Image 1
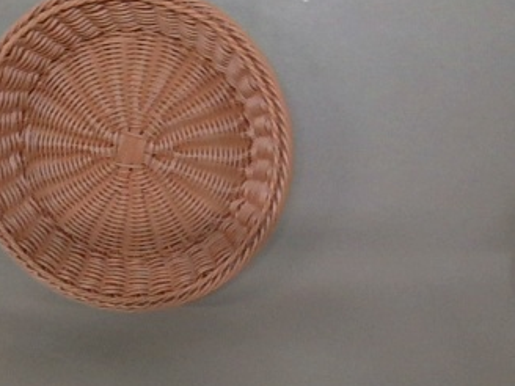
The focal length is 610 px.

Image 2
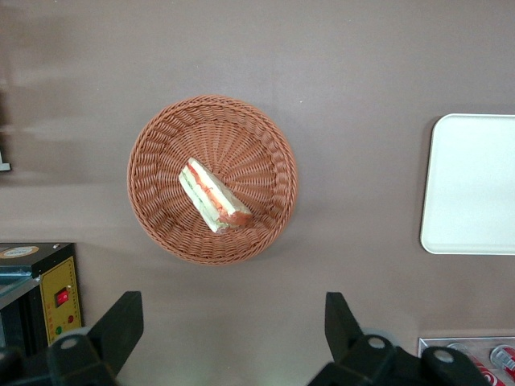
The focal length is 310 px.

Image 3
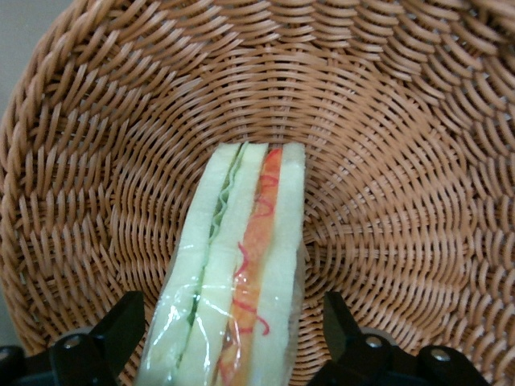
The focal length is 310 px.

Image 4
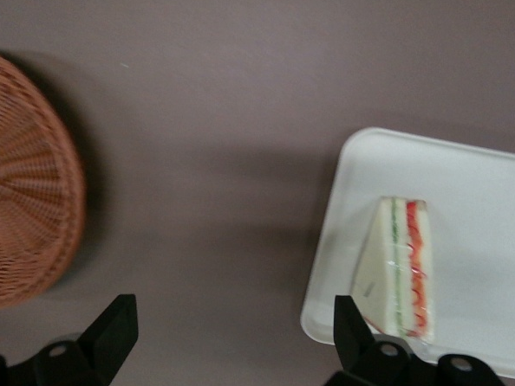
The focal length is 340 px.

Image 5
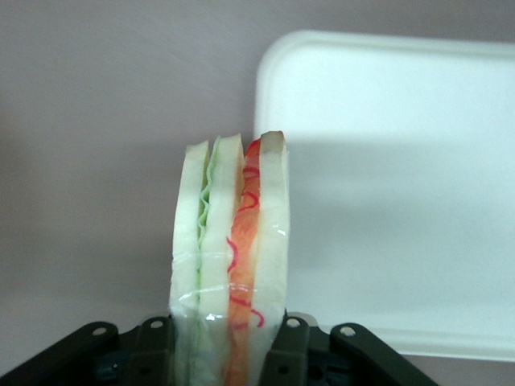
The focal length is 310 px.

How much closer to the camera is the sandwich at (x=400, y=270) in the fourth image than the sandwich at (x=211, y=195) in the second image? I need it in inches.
7.2 inches
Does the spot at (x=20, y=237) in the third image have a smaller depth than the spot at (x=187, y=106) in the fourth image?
yes
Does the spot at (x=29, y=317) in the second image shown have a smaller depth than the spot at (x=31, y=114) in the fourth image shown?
no
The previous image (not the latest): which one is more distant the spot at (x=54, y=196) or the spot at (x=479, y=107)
the spot at (x=54, y=196)
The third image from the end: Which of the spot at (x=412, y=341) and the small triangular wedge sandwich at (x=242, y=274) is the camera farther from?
the spot at (x=412, y=341)
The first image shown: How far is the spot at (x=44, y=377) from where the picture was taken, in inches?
24.7 inches
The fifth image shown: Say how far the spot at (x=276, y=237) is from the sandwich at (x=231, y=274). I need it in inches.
0.8 inches
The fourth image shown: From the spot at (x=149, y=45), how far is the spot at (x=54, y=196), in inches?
7.9 inches
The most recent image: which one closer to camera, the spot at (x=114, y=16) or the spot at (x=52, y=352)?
the spot at (x=52, y=352)
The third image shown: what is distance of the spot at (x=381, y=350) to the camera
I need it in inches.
3.9 inches
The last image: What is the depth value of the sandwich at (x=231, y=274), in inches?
4.4 inches
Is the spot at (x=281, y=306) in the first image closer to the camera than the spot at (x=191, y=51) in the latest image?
no
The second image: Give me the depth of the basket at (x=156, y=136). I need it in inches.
21.3 inches
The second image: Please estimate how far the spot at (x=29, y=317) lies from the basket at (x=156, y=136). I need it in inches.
14.1 inches
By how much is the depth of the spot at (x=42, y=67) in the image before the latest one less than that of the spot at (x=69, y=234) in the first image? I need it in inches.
9.3 inches
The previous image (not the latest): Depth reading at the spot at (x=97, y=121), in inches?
14.5 inches
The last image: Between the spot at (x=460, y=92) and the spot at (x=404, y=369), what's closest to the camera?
the spot at (x=404, y=369)
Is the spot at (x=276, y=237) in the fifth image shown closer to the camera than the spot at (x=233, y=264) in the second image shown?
yes
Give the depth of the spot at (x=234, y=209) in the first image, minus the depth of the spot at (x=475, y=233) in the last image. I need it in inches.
12.4 inches
